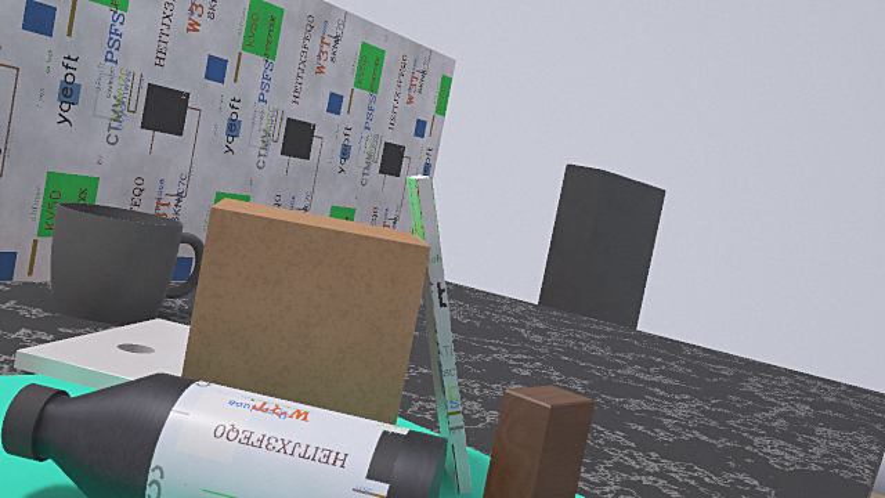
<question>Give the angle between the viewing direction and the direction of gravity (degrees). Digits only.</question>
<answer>86</answer>
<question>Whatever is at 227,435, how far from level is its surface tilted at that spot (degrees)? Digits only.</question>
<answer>48</answer>
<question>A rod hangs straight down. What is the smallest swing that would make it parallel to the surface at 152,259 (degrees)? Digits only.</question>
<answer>3</answer>
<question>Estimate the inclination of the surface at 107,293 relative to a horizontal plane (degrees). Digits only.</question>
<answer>80</answer>
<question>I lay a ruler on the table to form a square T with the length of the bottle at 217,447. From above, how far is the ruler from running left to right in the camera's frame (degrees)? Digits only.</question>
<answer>83</answer>
